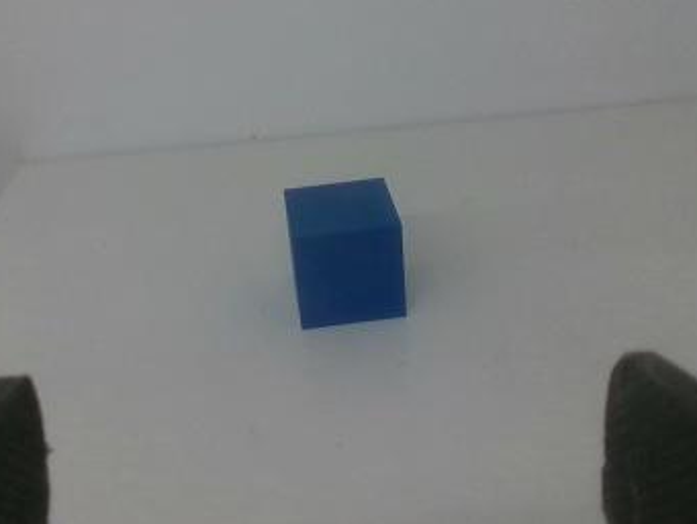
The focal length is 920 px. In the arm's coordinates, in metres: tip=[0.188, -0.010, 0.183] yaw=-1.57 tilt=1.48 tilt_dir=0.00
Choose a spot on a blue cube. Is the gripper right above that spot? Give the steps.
Blue cube: at (346, 252)
Going straight down, the gripper lands: below the image
Error right in the image: about 0.008 m
Error up in the image: about 0.270 m
Image right, in the arm's axes = (cos(yaw), sin(yaw)) = (cos(-1.57), sin(-1.57)) = (0.001, -1.000)
Image up, in the arm's axes = (-sin(yaw), cos(yaw)) = (1.000, 0.001)
Move = error right * image right + error up * image up = 0.008 * (0.001, -1.000) + 0.270 * (1.000, 0.001) = (0.270, -0.008) m
Target = tip + move = (0.188, -0.010) + (0.270, -0.008) = (0.458, -0.018) m
Length of the move = sqrt(0.270^2 + (-0.008)^2) = 0.270 m
Lined up (within 0.02 m)? 0.270 >= 0.02, so no
